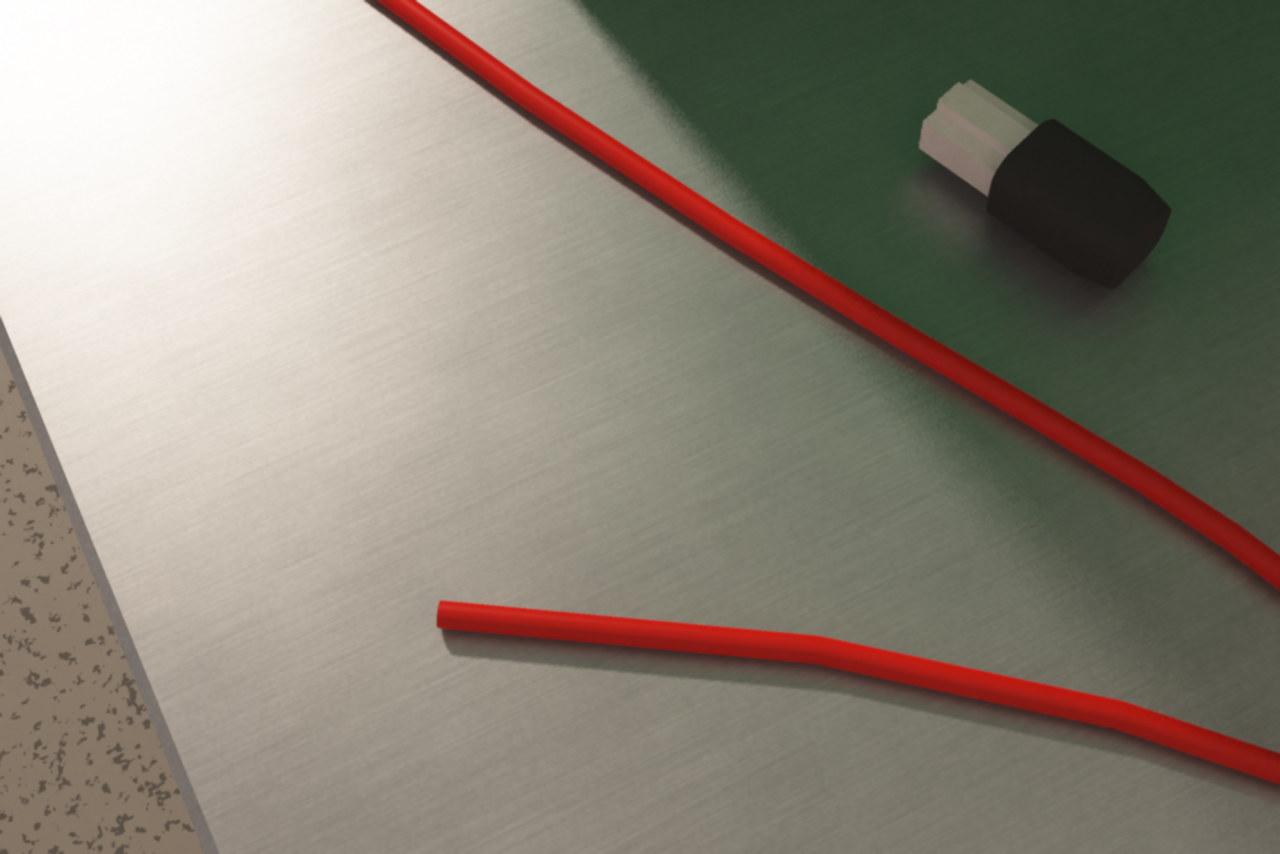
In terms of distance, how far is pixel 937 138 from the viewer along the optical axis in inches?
11.20

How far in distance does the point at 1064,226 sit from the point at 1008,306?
0.60 inches

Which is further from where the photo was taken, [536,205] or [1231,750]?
[536,205]

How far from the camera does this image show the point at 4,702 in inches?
42.80

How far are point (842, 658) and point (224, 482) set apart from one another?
94mm

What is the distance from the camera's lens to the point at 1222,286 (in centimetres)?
28.0

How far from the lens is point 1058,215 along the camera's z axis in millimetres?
273

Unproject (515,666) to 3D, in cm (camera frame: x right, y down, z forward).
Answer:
(-1.7, 3.3, 25.3)

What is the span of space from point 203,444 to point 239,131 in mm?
59

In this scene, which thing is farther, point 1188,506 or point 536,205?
point 536,205

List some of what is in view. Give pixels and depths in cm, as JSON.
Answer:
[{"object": "plug", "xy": [1048, 184], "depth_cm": 27.3}]

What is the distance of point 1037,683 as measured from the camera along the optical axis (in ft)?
0.809

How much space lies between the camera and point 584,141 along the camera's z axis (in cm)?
29.4

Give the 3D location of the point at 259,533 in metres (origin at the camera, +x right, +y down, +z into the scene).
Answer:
(-0.055, 0.015, 0.265)

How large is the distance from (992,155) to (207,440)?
12.7cm

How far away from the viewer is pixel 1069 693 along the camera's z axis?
0.245m

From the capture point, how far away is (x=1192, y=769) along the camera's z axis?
0.798 ft
